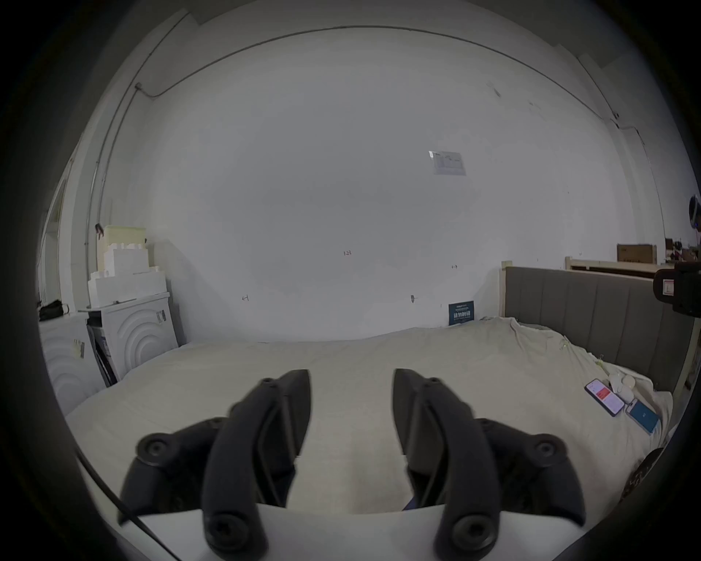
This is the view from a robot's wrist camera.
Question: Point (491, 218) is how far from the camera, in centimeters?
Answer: 106.7 centimeters

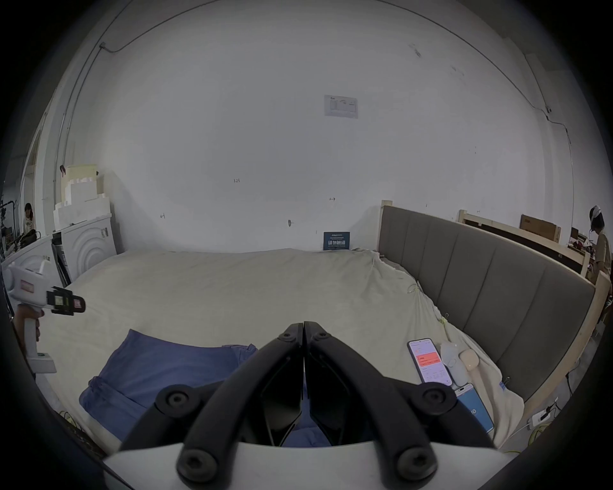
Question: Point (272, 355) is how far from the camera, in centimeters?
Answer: 7.0 centimeters

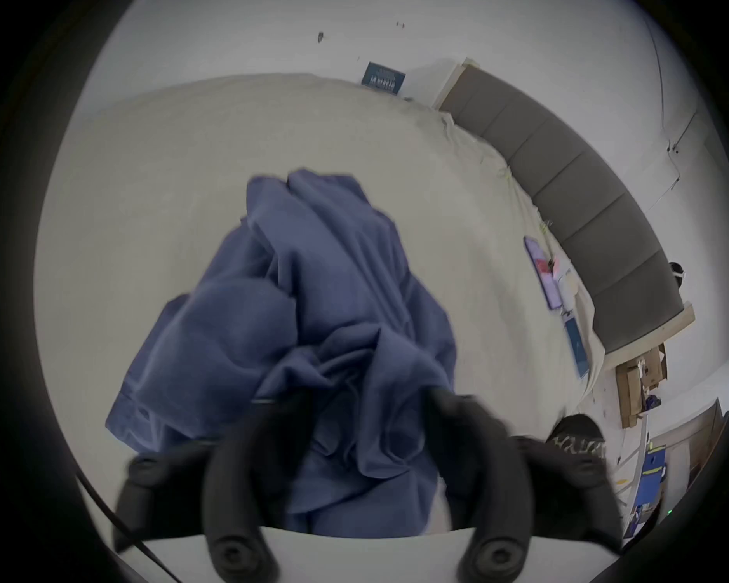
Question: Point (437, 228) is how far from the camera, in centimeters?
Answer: 28.2 centimeters

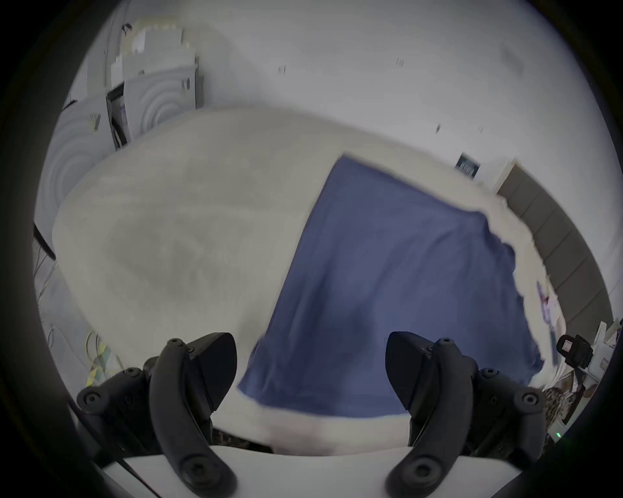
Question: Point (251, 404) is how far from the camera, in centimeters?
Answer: 13.4 centimeters

